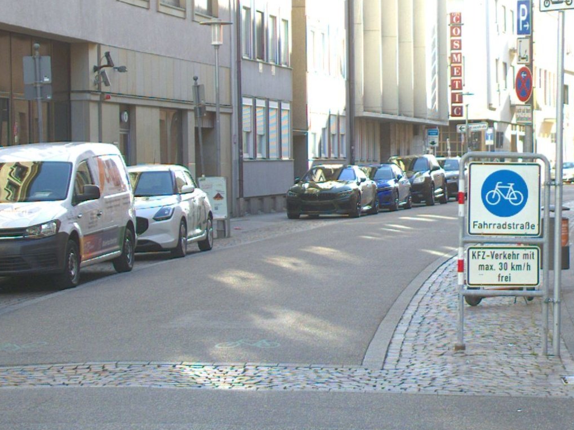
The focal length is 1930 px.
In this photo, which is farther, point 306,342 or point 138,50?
point 138,50

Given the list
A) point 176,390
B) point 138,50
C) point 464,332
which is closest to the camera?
point 176,390

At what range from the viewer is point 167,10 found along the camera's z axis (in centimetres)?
4301

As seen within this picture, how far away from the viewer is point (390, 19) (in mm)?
70353

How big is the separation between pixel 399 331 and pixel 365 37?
49383 millimetres

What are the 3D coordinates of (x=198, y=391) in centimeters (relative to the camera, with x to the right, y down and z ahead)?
(-58, 116, 1278)

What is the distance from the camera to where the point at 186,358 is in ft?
48.9

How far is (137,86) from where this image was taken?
40.7 metres

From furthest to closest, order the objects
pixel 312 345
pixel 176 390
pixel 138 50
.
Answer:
pixel 138 50
pixel 312 345
pixel 176 390

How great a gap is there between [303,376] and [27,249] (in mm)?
9793

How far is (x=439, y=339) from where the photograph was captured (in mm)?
16534

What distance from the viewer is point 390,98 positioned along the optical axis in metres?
70.4

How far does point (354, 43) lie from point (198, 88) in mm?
19729

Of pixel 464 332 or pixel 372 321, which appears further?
pixel 372 321

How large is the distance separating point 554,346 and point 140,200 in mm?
11370

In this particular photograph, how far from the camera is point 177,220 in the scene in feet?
97.9

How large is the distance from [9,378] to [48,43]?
75.1 ft

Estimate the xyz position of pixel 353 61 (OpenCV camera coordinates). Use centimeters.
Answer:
(223, -510, 6433)

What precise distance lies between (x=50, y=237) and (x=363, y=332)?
736 centimetres

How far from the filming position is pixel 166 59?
141 feet

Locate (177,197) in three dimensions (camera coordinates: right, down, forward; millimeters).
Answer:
(-1712, -274, 30273)

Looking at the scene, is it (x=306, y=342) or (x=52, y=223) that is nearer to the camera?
(x=306, y=342)

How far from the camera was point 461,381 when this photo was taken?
13706 millimetres
